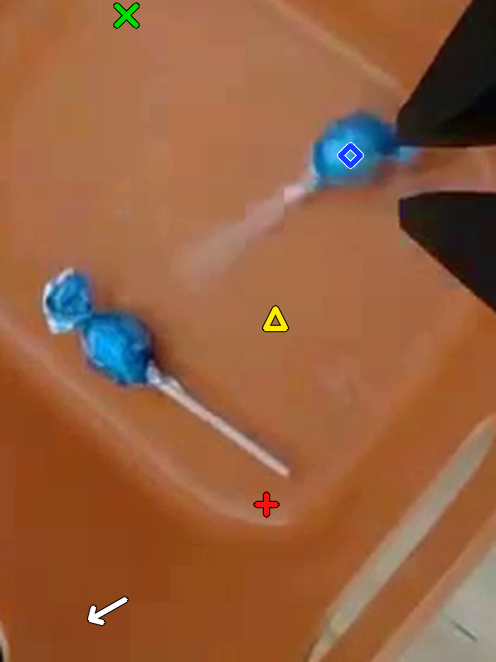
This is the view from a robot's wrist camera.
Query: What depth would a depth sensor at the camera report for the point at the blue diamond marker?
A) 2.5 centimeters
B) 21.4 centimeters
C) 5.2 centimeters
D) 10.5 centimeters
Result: B
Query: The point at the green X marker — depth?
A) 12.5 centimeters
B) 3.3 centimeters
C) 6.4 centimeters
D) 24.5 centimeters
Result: D
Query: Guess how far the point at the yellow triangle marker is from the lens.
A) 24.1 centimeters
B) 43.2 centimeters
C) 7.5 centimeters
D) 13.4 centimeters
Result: A
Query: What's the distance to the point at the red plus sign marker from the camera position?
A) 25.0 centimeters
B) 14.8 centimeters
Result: A
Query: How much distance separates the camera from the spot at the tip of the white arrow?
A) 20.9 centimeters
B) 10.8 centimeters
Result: A
